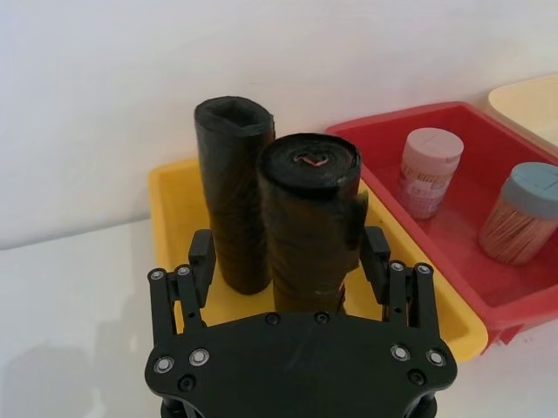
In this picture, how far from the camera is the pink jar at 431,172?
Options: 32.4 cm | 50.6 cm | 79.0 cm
32.4 cm
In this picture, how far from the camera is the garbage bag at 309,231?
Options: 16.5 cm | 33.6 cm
16.5 cm
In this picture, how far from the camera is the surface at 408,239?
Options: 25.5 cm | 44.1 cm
25.5 cm
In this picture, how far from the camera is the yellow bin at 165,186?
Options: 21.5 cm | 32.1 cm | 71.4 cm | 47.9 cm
32.1 cm
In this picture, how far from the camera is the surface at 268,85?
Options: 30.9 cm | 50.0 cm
30.9 cm
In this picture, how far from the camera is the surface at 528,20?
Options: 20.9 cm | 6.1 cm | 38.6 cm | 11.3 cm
38.6 cm
